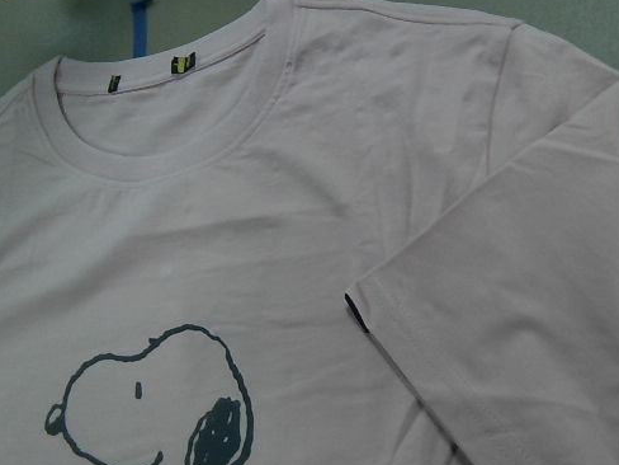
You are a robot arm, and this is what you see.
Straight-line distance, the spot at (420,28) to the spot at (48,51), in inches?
10.4 inches

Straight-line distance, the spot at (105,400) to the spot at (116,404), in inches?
0.3 inches

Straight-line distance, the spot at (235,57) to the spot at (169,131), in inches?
2.3 inches

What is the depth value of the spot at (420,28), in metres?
0.317 metres

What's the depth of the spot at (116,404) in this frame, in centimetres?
31.0 centimetres

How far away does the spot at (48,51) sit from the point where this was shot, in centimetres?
42.2 centimetres

